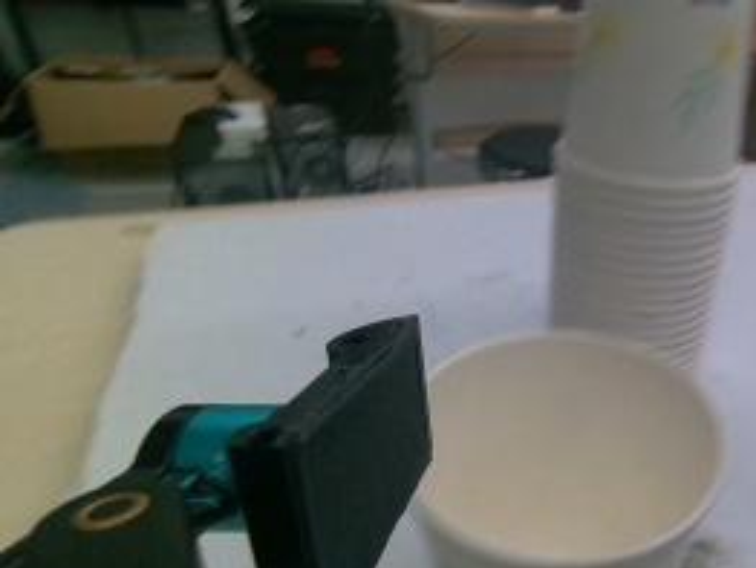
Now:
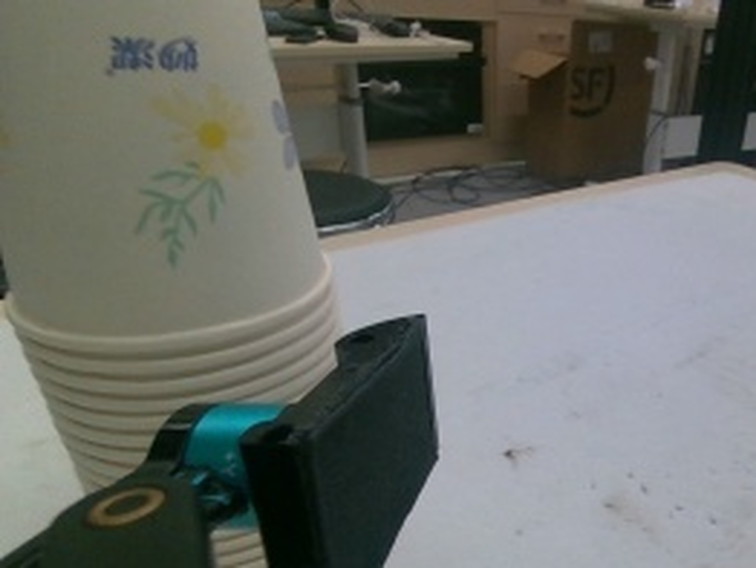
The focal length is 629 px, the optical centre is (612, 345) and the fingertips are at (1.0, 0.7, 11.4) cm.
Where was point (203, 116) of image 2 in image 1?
[724, 37]
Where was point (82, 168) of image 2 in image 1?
[655, 62]
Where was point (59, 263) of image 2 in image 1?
[613, 121]
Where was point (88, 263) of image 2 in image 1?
[632, 123]
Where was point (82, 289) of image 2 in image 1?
[621, 140]
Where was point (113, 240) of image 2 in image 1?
[655, 110]
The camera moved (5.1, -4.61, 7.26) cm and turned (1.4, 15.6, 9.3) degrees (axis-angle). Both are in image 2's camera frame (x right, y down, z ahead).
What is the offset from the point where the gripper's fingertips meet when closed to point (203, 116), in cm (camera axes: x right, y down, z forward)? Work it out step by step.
In image 1: (724, 37)
Lens distortion: small
With the camera's turn undone = (724, 37) rotated by (-1.4, -15.6, -9.3) degrees = (502, 56)
Disparity in x = 502 - 203 = 299 px
Pixels from centre = 502 - 612 = -110 px
Depth = (focal length × move right - pixels from centre × move ahead) / disparity = (629 × 5.1 - (-110) × 7.26) / 299 = (3207.9 - (-798.6)) / 299 = 4006.5 / 299 = 13.4 cm
Right of the camera = (x - centre x) × depth / focal length = (203 - 612) × 13.4 / 629 = -8.7 cm
Down from the camera = (y - centre y) × depth / focal length = (116 - 345) × 13.4 / 629 = -4.9 cm
From the fingertips = (right, down, depth) - fingertips = (-8.7, -4.9, 13.4) - (1.0, 0.7, 11.4) = (-9.7, -5.6, 2.0) cm
Between the fingers? no
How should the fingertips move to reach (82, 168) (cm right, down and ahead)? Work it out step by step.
In image 1: (655, 62)
Lens distortion: small
With the camera's turn undone = (655, 62) rotated by (-1.4, -15.6, -9.3) degrees = (437, 83)
Disparity in x = 437 - 82 = 355 px
Pixels from centre = 437 - 612 = -175 px
Depth = (focal length × move right - pixels from centre × move ahead) / disparity = (629 × 5.1 - (-175) × 7.26) / 355 = (3207.9 - (-1270.5)) / 355 = 4478.4 / 355 = 12.6 cm
Right of the camera = (x - centre x) × depth / focal length = (82 - 612) × 12.6 / 629 = -10.6 cm
Down from the camera = (y - centre y) × depth / focal length = (168 - 345) × 12.6 / 629 = -3.5 cm
From the fingertips = (right, down, depth) - fingertips = (-10.6, -3.5, 12.6) - (1.0, 0.7, 11.4) = (-11.6, -4.2, 1.2) cm
Between the fingers? no
